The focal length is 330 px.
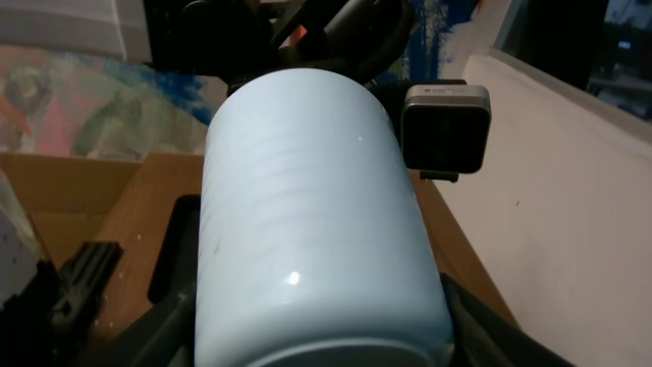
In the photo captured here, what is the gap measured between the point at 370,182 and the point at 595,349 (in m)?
0.585

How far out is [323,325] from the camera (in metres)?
0.063

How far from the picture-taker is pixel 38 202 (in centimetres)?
96.1

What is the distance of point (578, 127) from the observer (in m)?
0.522

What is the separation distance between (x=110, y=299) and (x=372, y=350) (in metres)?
0.613

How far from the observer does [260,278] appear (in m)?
0.069

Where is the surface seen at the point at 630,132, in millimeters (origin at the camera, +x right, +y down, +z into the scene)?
(434, -70, 463)

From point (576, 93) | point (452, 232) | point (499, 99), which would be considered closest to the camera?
point (576, 93)

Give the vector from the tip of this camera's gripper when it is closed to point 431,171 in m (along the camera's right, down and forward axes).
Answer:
(0.062, -0.040, 0.092)

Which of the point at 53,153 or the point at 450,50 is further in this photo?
the point at 53,153

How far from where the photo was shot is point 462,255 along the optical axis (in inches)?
29.10

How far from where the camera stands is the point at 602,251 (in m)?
0.467

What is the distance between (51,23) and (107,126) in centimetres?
78.7

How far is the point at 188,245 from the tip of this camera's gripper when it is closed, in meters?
0.621

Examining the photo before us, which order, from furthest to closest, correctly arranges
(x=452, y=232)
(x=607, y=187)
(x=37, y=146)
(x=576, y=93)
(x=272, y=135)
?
(x=37, y=146) → (x=452, y=232) → (x=576, y=93) → (x=607, y=187) → (x=272, y=135)

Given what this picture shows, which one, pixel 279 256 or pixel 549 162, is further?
pixel 549 162

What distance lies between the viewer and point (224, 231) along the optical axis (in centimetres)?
8.1

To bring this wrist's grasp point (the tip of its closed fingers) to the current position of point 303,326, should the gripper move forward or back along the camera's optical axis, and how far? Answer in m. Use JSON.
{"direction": "back", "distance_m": 0.031}

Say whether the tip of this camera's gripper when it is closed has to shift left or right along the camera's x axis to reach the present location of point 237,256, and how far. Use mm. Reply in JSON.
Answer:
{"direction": "left", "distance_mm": 19}

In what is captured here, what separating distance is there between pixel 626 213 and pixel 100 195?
3.893 ft

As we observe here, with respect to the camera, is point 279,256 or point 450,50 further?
point 450,50

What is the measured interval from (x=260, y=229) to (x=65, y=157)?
3.515 feet

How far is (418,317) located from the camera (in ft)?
0.225

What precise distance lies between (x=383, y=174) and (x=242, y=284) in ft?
0.151

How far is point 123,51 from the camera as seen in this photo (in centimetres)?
19.9

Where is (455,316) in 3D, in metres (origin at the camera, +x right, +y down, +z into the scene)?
(0.035, 0.035, 0.086)

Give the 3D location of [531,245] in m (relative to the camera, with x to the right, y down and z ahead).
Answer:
(0.378, 0.115, 0.595)
